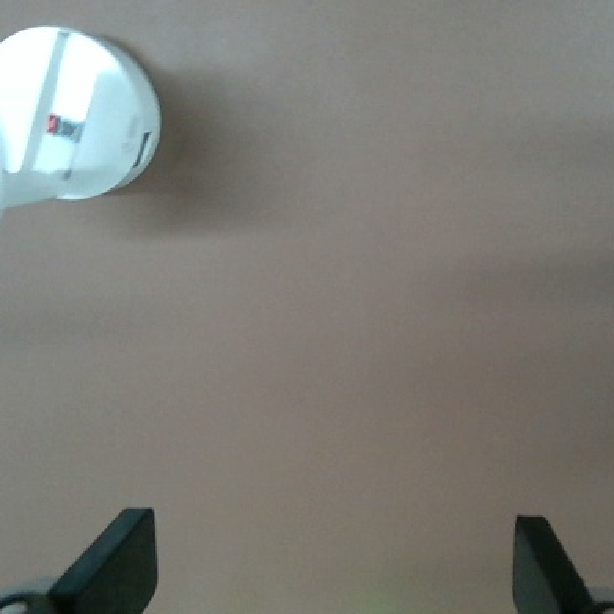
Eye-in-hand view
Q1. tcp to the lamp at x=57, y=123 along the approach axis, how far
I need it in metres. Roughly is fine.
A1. Around 0.29 m to go.

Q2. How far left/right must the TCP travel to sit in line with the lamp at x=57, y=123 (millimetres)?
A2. Should be 219 mm to the left.

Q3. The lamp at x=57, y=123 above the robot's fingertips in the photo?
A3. Yes.

